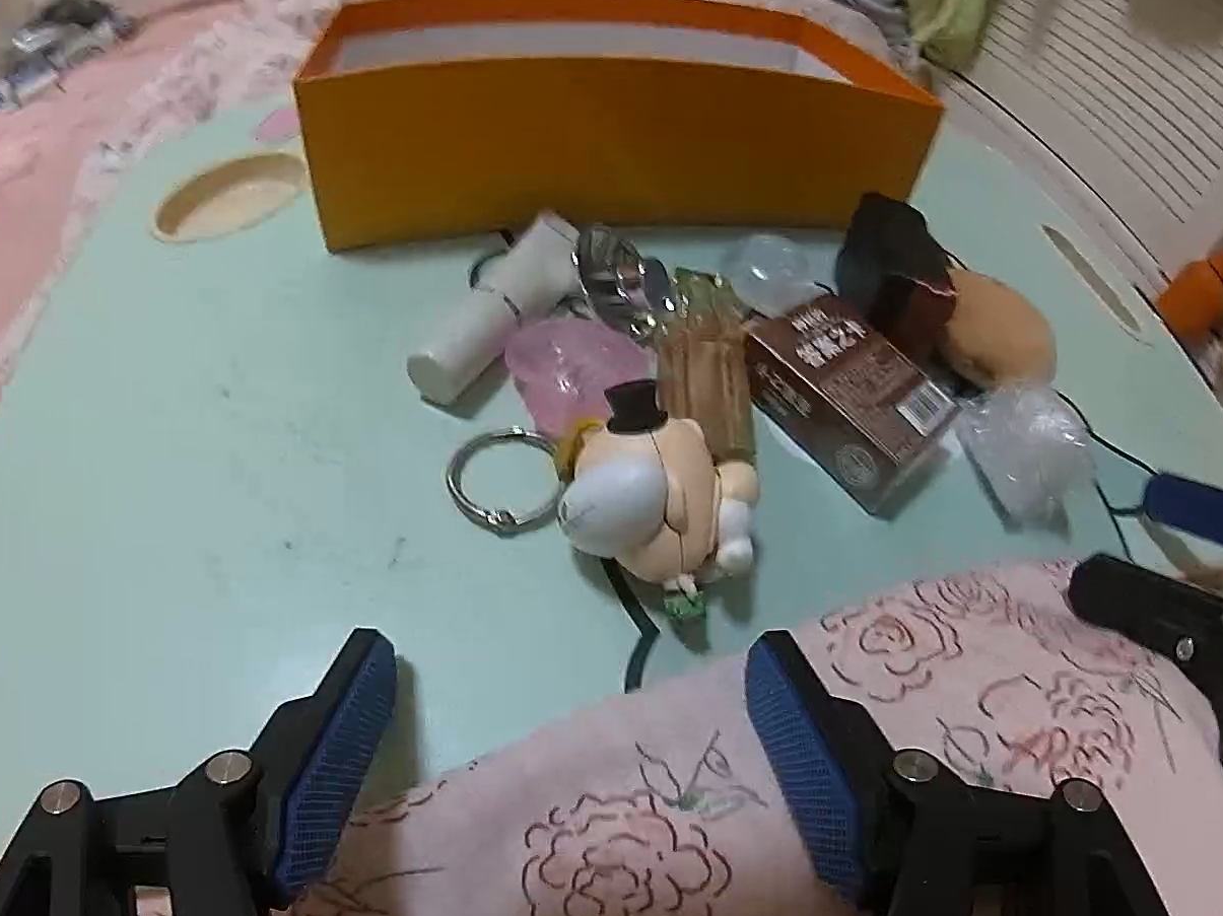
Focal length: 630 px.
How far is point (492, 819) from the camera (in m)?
0.10
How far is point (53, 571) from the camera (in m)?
0.12
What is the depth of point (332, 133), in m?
0.16
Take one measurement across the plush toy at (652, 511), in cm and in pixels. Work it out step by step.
Real size ≈ 2.8 cm
Edge pixels: (613, 557), (706, 449)
Size in the image = √((706 - 613)² + (557 - 449)²) = 143 px
